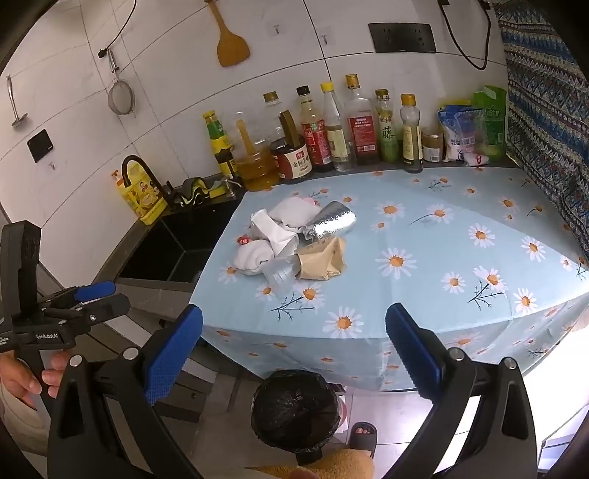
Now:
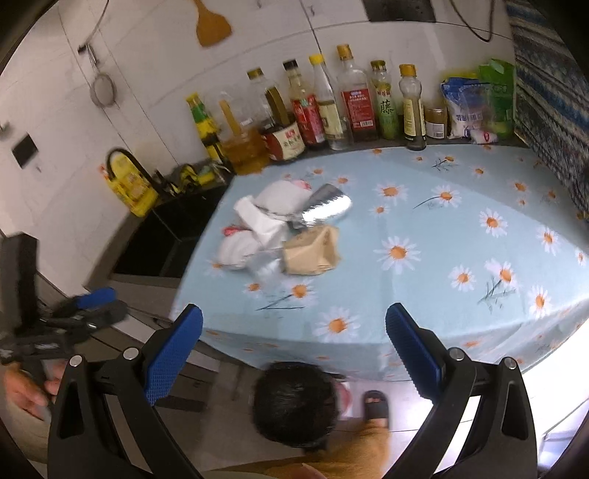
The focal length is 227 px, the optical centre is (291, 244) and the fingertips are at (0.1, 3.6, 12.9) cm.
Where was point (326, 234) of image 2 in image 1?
[335, 244]
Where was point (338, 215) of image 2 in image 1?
[344, 228]
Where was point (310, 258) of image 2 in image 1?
[320, 264]
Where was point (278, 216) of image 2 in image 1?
[290, 228]
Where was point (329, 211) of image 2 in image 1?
[337, 224]
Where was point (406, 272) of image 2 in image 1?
[403, 278]
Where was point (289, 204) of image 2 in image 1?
[301, 217]
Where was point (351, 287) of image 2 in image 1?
[355, 291]
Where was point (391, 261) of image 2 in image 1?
[390, 269]
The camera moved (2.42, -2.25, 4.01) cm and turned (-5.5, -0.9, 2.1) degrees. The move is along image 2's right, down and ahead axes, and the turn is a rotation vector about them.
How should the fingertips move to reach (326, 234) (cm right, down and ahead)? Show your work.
Same point in image 1: (335, 244)
Lens distortion: small
With the camera's turn undone = (335, 244) rotated by (5.5, 0.9, -2.1) degrees = (339, 220)
Disparity in y = 220 - 234 = -14 px
Pixels from centre = 220 - 244 = -24 px
Depth = (focal length * move down - pixels from centre * move ahead) / disparity = (227 * (-2.25) - (-24) * 4.01) / (-14) = (-510.75 - (-96.24)) / (-14) = -414.51 / (-14) = 29.6 cm
Right of the camera = (x - centre x) * depth / focal length = (326 - 291) * 29.6 / 227 = 4.6 cm
Down from the camera = (y - centre y) * depth / focal length = (234 - 244) * 29.6 / 227 = -1.3 cm
Offset = (right, down, depth) - fingertips = (4.6, -1.3, 29.6) - (0.1, 3.6, 12.9) = (4.5, -4.9, 16.7) cm
Would the fingertips close on that exact spot? no
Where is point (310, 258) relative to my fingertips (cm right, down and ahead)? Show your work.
Same point in image 1: (320, 264)
Lens distortion: small
With the camera's turn undone = (320, 264) rotated by (5.5, 0.9, -2.1) degrees = (324, 241)
Disparity in y = 241 - 258 = -17 px
Pixels from centre = 241 - 244 = -3 px
Depth = (focal length * move down - pixels from centre * move ahead) / disparity = (227 * (-2.25) - (-3) * 4.01) / (-17) = (-510.75 - (-12.03)) / (-17) = -498.72 / (-17) = 29.3 cm
Right of the camera = (x - centre x) * depth / focal length = (310 - 291) * 29.3 / 227 = 2.5 cm
Down from the camera = (y - centre y) * depth / focal length = (258 - 244) * 29.3 / 227 = 1.8 cm
Offset = (right, down, depth) - fingertips = (2.5, 1.8, 29.3) - (0.1, 3.6, 12.9) = (2.4, -1.8, 16.4) cm
Would the fingertips close on that exact spot? no
